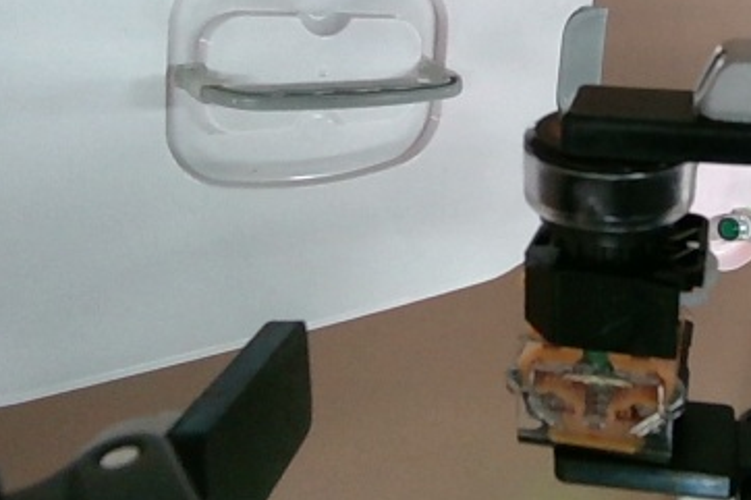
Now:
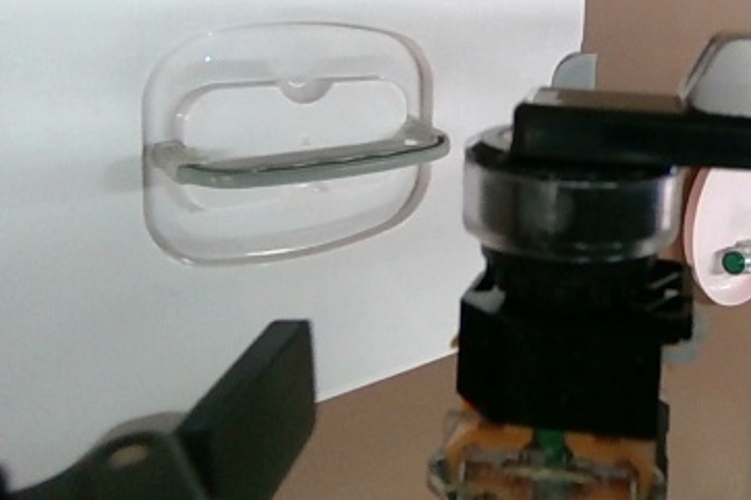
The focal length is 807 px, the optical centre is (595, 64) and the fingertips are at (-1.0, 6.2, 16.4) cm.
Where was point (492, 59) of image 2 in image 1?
[506, 6]
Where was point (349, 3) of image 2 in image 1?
out of view
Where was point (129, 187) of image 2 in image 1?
[152, 105]
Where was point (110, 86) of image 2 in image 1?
[137, 7]
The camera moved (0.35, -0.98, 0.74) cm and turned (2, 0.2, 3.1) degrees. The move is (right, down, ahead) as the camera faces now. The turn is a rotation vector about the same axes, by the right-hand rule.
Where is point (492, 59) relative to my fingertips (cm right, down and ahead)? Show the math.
Same point in image 1: (506, 6)
Lens distortion: small
With the camera's turn undone = (506, 6) rotated by (-2, -0.2, -3.1) degrees = (501, 39)
Disparity in y = 39 - 59 = -20 px
Pixels from centre = 39 - 64 = -25 px
Depth = (focal length · move down - pixels from centre · move ahead) / disparity = (807 · (-0.98) - (-25) · 0.74) / (-20) = (-790.86 - (-18.5)) / (-20) = -772.36 / (-20) = 38.6 cm
Right of the camera = (x - centre x) · depth / focal length = (492 - 595) · 38.6 / 807 = -4.9 cm
Down from the camera = (y - centre y) · depth / focal length = (59 - 64) · 38.6 / 807 = -0.2 cm
From the fingertips = (right, down, depth) - fingertips = (-4.9, -0.2, 38.6) - (-1.0, 6.2, 16.4) = (-3.9, -6.4, 22.2) cm
If I closed now, would that point be between the fingertips? no
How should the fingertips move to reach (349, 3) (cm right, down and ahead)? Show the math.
Same point in image 1: out of view, so can't triangulate
Estimated depth ≈ 33.9 cm
Right of the camera = (x - centre x) · depth / focal length = (349 - 595) · 33.9 / 807 = -10.3 cm
Down from the camera = (y - centre y) · depth / focal length = (3 - 64) · 33.9 / 807 = -2.6 cm
From the fingertips = (right, down, depth) - fingertips = (-10.3, -2.6, 33.9) - (-1.0, 6.2, 16.4) = (-9.3, -8.8, 17.5) cm
If I closed now, would that point be between the fingertips? no
